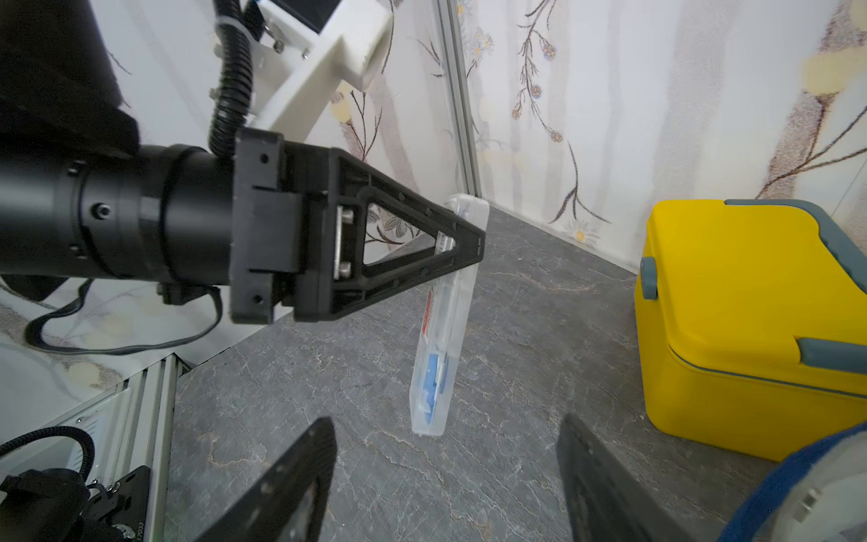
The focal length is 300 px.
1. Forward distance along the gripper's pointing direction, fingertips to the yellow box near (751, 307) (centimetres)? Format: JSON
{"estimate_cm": 15.4}
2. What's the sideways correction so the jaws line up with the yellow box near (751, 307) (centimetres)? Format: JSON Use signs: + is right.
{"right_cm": 26.2}
